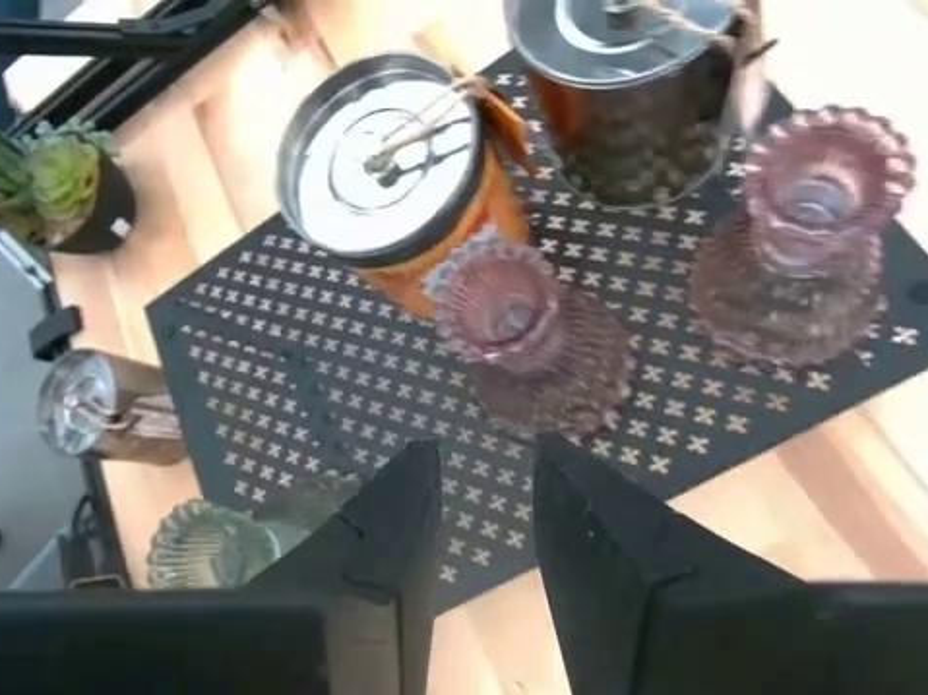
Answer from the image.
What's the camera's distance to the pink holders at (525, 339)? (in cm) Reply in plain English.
The z-distance from the camera to the pink holders at (525, 339) is 17.9 cm.
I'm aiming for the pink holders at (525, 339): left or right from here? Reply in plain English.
The side of the gripper that the pink holders at (525, 339) is on is the right.
